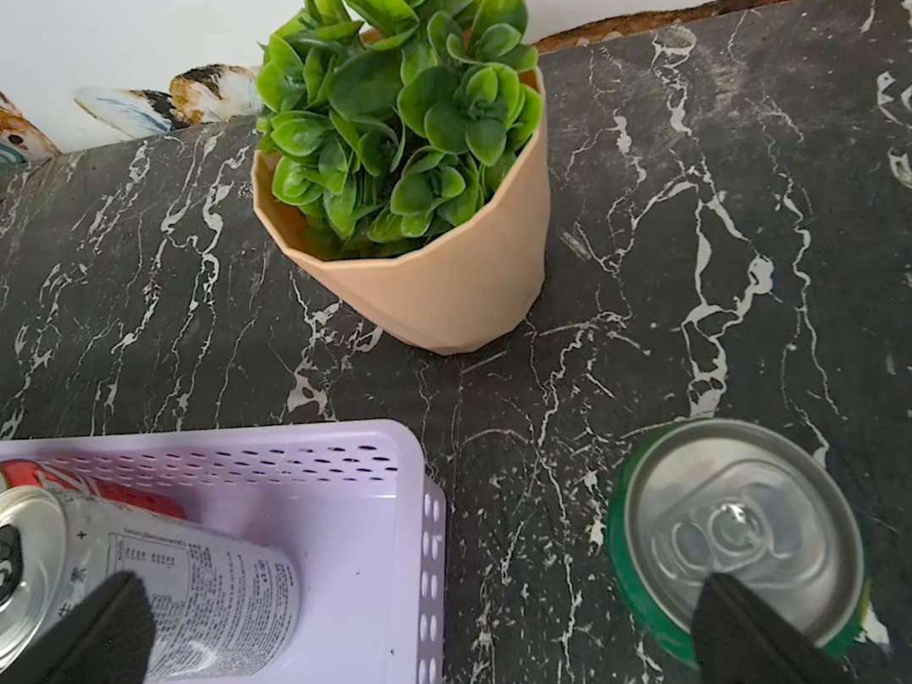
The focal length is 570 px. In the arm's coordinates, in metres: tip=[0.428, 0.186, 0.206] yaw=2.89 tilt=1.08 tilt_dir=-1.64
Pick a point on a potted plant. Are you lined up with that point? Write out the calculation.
Potted plant: at (404, 127)
Going straight down, the gripper lands at: (568, 649)
Error right in the image: about -0.024 m
Error up in the image: about 0.156 m
Image right, in the arm's axes = (cos(yaw), sin(yaw)) = (cos(2.89), sin(2.89)) = (-0.969, 0.249)
Image up, in the arm's axes = (-sin(yaw), cos(yaw)) = (-0.249, -0.969)
Move = error right * image right + error up * image up = -0.024 * (-0.969, 0.249) + 0.156 * (-0.249, -0.969) = (-0.016, -0.157) m
New position = tip + move = (0.428, 0.186) + (-0.016, -0.157) = (0.412, 0.029) m
Distance to move = sqrt((-0.016)^2 + (-0.157)^2) = 0.158 m
Lined up (within 0.02 m)? 0.158 >= 0.02, so no
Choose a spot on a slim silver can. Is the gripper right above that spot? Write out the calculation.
Slim silver can: at (44, 541)
Going straight down, the gripper lands at: (568, 649)
Error right in the image: about -0.145 m
Error up in the image: about 0.024 m
Image right, in the arm's axes = (cos(yaw), sin(yaw)) = (cos(2.89), sin(2.89)) = (-0.969, 0.249)
Image up, in the arm's axes = (-sin(yaw), cos(yaw)) = (-0.249, -0.969)
Move = error right * image right + error up * image up = -0.145 * (-0.969, 0.249) + 0.024 * (-0.249, -0.969) = (0.135, -0.059) m
New position = tip + move = (0.428, 0.186) + (0.135, -0.059) = (0.563, 0.127) m
Distance to move = sqrt(0.135^2 + (-0.059)^2) = 0.147 m
Lined up (within 0.02 m)? 0.147 >= 0.02, so no
